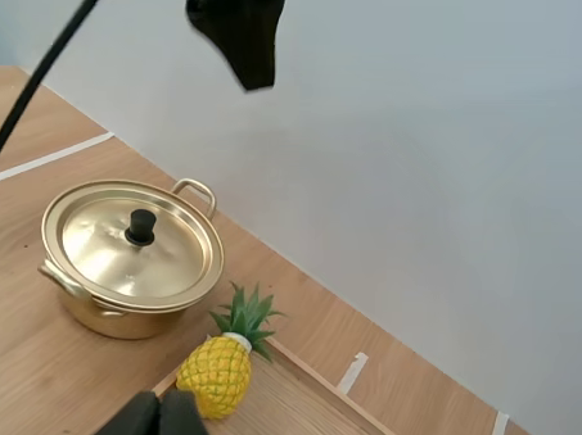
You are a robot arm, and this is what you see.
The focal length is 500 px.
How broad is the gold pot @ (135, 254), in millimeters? 163 mm.
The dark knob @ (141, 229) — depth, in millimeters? 448 mm.
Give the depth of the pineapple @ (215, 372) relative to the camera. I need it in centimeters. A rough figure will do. 40 cm.
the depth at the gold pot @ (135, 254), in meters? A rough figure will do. 0.45 m.
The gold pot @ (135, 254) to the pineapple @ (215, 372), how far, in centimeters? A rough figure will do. 13 cm.
